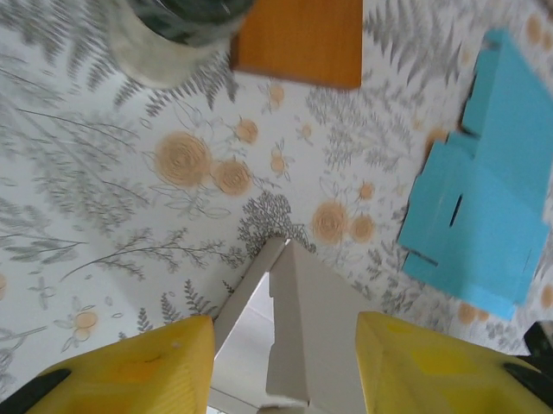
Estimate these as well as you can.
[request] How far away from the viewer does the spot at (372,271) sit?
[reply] Around 35.2 centimetres
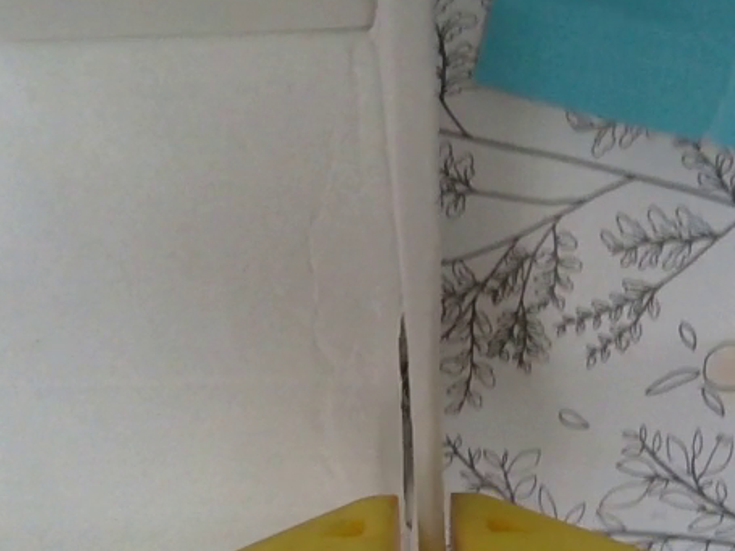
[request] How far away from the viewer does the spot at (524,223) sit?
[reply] Around 10.0 centimetres
